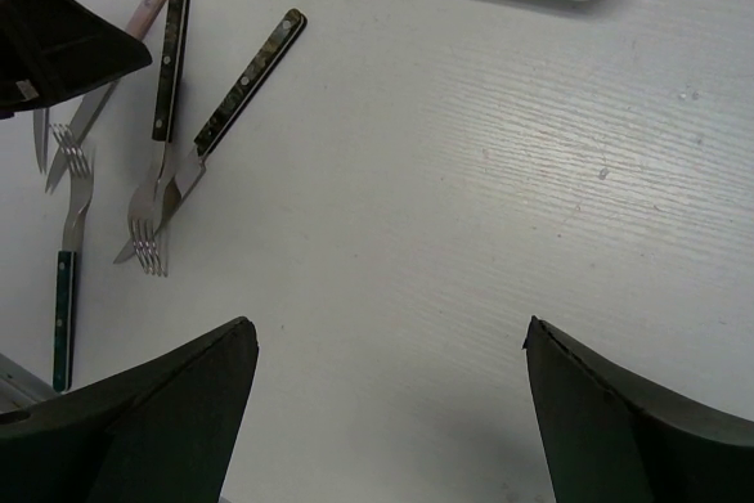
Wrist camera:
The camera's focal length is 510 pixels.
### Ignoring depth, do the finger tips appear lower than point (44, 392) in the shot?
No.

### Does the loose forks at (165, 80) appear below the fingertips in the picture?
No.

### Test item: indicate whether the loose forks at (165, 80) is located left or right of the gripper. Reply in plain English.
Easy: left.

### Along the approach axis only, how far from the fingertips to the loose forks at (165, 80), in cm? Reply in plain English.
25.2 centimetres in the pointing direction.

